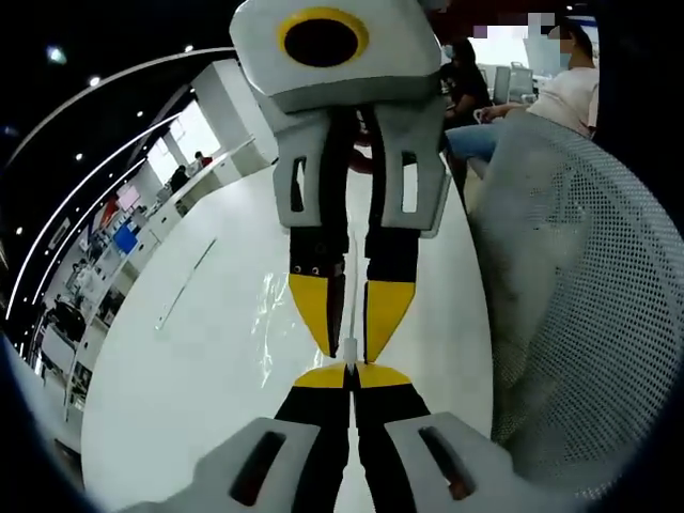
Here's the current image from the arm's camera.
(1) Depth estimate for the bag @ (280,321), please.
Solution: Roughly 27.2 centimetres.
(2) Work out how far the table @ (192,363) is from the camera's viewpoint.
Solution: Roughly 26.2 centimetres.
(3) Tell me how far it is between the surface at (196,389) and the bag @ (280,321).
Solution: Roughly 17.7 centimetres.
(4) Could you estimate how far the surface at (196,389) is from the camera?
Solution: Roughly 22.6 centimetres.
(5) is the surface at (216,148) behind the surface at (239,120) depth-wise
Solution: Yes.
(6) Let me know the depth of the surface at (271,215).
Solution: Roughly 50.4 centimetres.
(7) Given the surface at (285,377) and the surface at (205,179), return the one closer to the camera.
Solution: The surface at (285,377).
